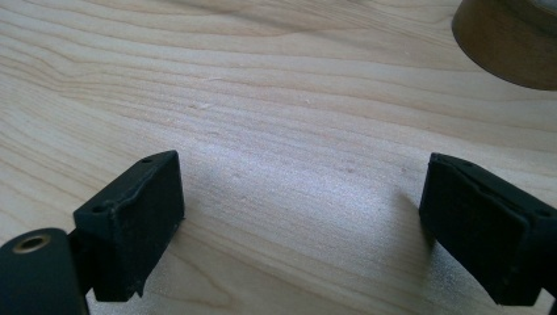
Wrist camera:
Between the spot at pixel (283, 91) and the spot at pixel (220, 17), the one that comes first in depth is the spot at pixel (283, 91).
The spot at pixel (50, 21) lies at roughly 14.3 cm from the camera.
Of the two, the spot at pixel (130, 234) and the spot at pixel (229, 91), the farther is the spot at pixel (229, 91).
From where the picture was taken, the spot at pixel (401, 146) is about 11.2 cm away.
